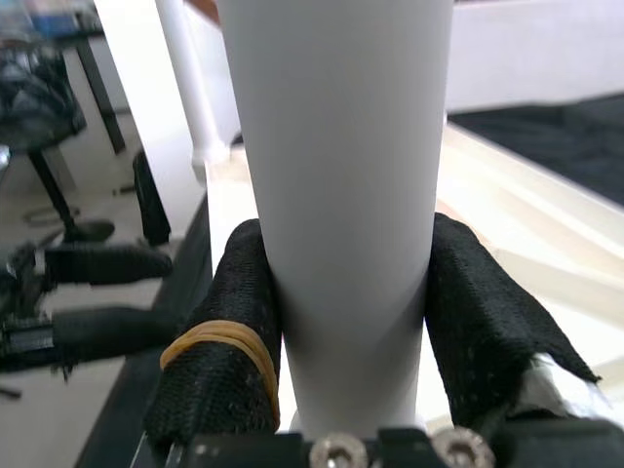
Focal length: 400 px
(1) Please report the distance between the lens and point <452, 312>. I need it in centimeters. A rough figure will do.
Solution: I'd say 7 cm.
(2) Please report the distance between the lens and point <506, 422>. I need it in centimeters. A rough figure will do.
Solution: I'd say 6 cm.
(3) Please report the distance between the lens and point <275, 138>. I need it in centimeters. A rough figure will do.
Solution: I'd say 6 cm.
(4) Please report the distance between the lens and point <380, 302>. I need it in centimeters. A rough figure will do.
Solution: I'd say 7 cm.
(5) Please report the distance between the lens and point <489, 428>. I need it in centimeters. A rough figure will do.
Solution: I'd say 6 cm.
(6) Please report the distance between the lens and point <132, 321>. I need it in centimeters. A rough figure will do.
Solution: I'd say 21 cm.
